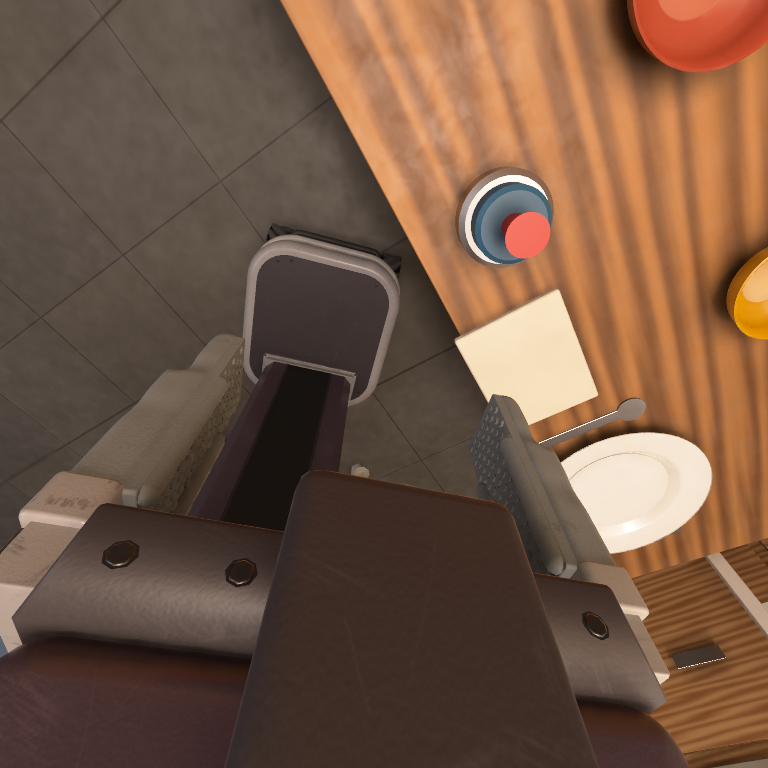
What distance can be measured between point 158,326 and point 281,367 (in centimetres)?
56.1

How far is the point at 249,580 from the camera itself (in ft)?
0.20

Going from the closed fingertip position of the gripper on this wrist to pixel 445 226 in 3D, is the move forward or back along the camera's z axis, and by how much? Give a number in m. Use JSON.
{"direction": "forward", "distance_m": 0.300}

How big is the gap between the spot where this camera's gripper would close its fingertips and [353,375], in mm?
1004

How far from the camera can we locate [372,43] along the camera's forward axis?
375mm

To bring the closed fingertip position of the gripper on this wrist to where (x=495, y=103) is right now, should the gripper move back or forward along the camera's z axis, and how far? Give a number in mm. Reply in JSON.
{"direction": "forward", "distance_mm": 240}

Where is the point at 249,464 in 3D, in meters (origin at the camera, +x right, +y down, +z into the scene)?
(-0.261, 0.156, 0.780)

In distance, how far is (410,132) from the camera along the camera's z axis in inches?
16.19

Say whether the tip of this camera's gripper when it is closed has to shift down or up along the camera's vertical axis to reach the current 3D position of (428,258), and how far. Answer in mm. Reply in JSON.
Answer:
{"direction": "up", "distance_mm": 154}

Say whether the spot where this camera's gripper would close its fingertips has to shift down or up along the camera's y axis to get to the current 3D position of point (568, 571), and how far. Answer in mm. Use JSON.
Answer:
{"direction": "down", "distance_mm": 39}

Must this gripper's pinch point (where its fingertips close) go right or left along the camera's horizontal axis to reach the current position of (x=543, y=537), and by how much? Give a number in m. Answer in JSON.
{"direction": "right", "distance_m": 0.047}

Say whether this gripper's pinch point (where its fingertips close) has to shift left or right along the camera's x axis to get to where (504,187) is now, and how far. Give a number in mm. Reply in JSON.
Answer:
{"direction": "right", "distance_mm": 122}

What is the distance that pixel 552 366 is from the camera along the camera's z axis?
0.54 meters

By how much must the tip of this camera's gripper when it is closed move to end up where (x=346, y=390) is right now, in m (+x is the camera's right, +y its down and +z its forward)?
(-0.097, 0.013, 0.952)

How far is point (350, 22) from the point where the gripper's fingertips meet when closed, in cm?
39.6

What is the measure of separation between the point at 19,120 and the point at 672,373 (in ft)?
5.23

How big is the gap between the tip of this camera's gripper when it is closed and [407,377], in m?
1.30

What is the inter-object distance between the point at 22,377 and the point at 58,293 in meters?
0.41

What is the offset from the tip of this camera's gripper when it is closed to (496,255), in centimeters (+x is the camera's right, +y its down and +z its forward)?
(12.3, -13.7, 25.5)

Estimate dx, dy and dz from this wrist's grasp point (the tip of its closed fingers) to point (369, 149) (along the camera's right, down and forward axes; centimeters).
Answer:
(-0.8, -25.0, 26.1)
